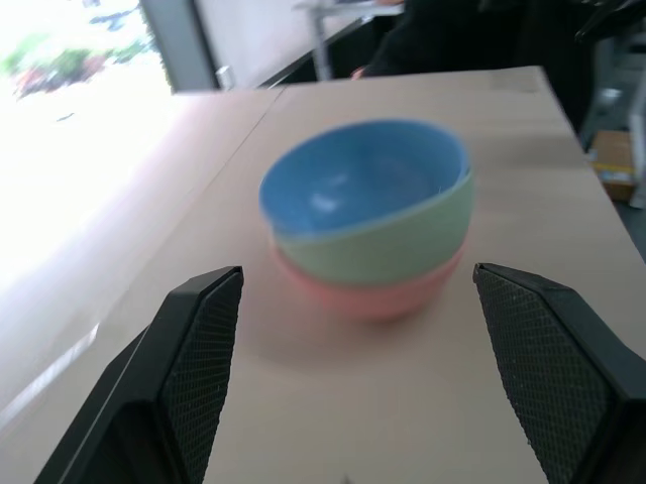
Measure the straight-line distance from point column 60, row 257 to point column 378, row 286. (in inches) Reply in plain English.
In the real scene, point column 60, row 257 and point column 378, row 286 are separated by 12.7 in, point to point.
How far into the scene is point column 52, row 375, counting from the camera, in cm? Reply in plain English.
Point column 52, row 375 has a depth from the camera of 27.4 cm.
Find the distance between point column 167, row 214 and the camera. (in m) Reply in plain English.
Looking through the camera, point column 167, row 214 is about 0.410 m away.
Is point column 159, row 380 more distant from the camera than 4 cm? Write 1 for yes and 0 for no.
1
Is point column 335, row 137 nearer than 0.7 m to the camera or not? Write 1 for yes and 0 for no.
1
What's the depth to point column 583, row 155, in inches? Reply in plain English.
From where the picture was taken, point column 583, row 155 is about 14.8 in away.
